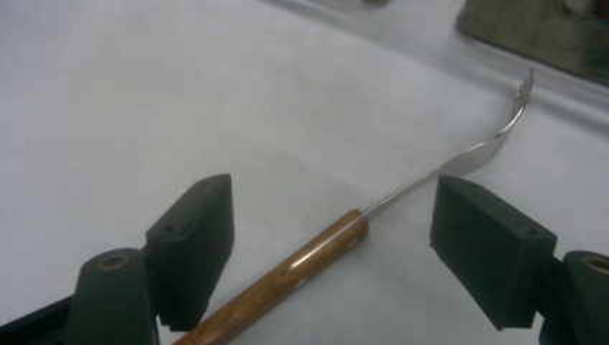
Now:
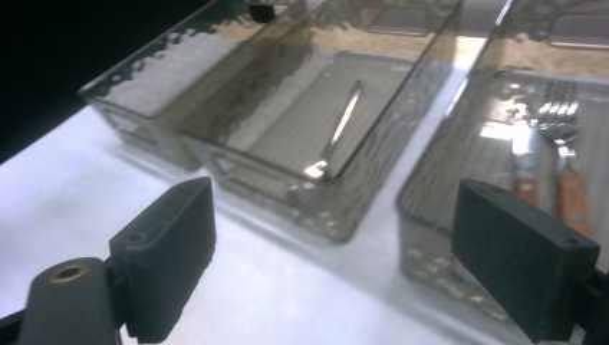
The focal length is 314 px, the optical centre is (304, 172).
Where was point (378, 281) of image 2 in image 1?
[428, 45]
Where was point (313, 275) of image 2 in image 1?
[344, 42]
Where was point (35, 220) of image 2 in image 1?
out of view
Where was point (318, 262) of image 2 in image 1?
[348, 28]
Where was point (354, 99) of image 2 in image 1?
out of view
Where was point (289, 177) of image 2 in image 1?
out of view
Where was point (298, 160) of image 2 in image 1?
out of view
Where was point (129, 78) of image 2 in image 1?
out of view
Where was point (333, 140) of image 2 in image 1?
out of view
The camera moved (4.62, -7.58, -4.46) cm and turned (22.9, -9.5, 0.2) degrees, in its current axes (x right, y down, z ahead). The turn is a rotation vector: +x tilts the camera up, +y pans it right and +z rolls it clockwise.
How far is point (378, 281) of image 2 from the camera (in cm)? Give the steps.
Same point in image 1: (428, 45)
Lens distortion: small
Corrected for the turn = (428, 45) rotated by (-22.9, 9.5, -0.2) degrees = (480, 172)
Parallax in y = 172 - 281 = -109 px
Pixels from centre = 172 - 172 = 0 px
Depth = (focal length · move down - pixels from centre · move ahead) / parallax = (314 · (-7.58) - 0 · (-4.46)) / (-109) = (-2380.12 - 0) / (-109) = -2380.12 / (-109) = 21.8 cm
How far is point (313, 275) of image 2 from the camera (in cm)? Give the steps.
Same point in image 1: (344, 42)
Lens distortion: small
Corrected for the turn = (344, 42) rotated by (-22.9, 9.5, -0.2) degrees = (394, 172)
Parallax in y = 172 - 275 = -103 px
Pixels from centre = 172 - 172 = 0 px
Depth = (focal length · move down - pixels from centre · move ahead) / parallax = (314 · (-7.58) - 0 · (-4.46)) / (-103) = (-2380.12 - 0) / (-103) = -2380.12 / (-103) = 23.1 cm
